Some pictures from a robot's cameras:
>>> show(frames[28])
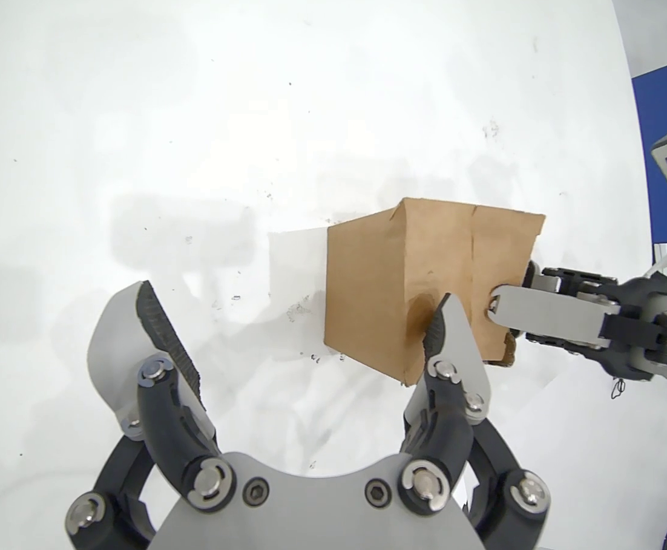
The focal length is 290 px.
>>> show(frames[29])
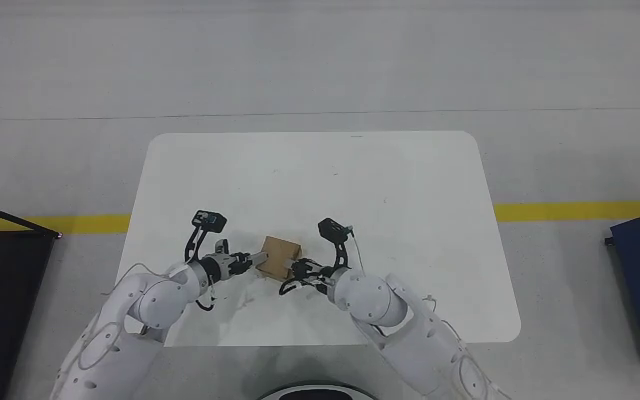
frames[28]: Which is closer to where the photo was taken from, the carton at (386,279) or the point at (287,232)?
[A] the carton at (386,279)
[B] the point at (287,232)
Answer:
A
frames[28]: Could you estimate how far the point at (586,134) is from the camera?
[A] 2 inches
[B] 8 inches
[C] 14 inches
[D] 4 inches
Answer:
C
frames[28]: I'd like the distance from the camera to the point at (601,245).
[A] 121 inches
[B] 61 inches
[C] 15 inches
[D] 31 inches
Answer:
C
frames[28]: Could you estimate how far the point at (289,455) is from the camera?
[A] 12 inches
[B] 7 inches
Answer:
B
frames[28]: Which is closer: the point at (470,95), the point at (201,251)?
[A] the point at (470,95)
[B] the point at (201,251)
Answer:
B
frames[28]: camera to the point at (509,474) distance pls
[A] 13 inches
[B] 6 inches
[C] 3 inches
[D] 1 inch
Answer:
C
